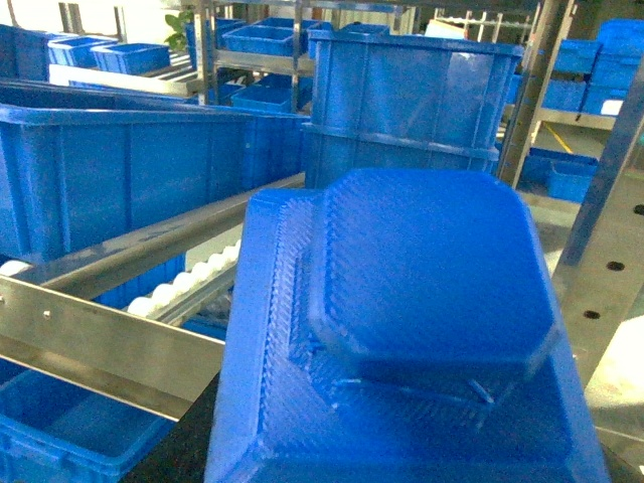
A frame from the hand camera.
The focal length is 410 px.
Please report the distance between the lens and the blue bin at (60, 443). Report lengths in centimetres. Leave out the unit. 67.4
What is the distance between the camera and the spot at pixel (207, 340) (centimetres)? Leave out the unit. 34.0
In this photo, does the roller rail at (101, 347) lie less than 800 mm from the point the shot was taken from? Yep.
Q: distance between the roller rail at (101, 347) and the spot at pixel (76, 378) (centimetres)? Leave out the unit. 4.7
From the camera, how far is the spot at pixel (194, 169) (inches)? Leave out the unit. 26.1
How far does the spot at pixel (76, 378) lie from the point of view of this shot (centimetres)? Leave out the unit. 38.5
